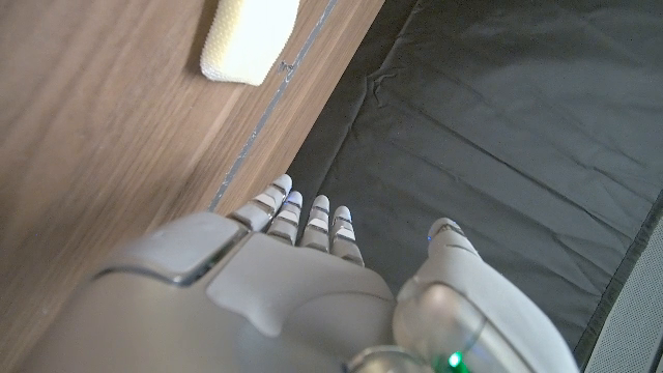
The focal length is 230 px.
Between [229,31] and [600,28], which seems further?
[600,28]

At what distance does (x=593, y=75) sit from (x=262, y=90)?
798 millimetres

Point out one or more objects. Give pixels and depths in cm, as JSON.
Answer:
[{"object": "cloth", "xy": [247, 38], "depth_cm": 15.4}]

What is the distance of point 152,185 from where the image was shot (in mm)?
174

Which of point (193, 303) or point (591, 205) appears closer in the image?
point (193, 303)

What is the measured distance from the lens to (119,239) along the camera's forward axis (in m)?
0.171

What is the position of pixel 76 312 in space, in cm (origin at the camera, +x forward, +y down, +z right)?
(4.8, 2.3, -5.4)

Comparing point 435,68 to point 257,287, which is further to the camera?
point 435,68

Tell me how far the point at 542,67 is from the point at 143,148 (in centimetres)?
79.9

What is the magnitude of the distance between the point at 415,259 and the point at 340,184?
0.248 meters

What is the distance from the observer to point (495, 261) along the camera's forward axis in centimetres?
56.7

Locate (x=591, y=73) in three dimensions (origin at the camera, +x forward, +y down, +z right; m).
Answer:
(0.566, -0.276, 0.628)

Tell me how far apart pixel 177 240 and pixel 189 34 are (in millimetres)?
132

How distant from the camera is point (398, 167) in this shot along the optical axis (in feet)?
1.804

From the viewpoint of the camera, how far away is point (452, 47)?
0.561m

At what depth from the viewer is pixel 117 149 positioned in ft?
0.437

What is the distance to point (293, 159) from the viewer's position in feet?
1.768

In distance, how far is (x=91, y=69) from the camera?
0.103 meters
